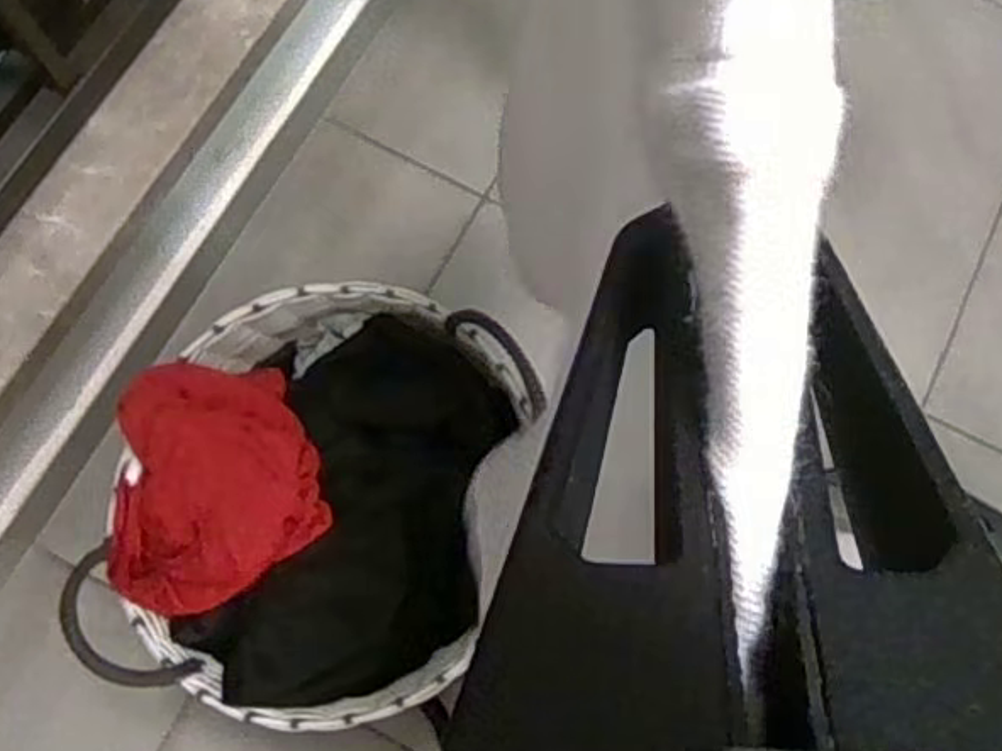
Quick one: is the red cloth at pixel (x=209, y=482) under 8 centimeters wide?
no
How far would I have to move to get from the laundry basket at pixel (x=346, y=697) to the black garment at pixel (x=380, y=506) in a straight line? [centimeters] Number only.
15.7
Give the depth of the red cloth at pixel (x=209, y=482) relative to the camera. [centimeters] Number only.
88.4
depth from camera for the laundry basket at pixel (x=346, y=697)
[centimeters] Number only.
90.4
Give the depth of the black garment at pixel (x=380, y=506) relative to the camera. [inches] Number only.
36.9
